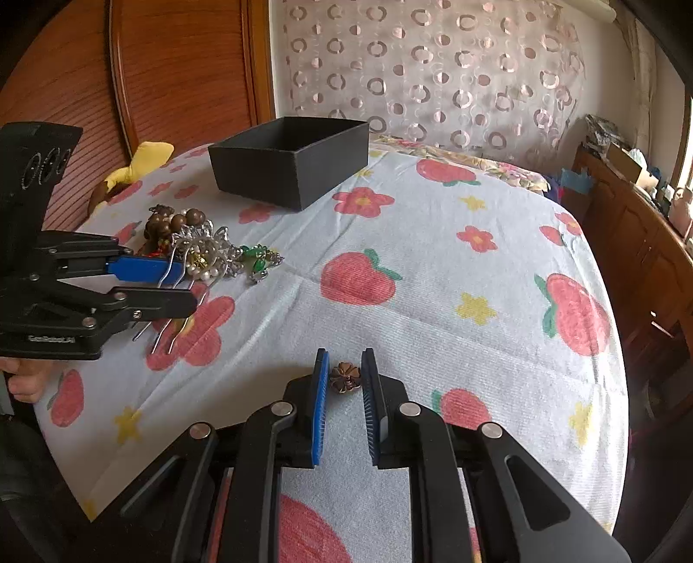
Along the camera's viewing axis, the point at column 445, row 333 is 14.1 centimeters out.
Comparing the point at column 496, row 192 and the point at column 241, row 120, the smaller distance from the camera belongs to the point at column 496, row 192.
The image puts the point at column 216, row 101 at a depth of 86.1 centimeters.
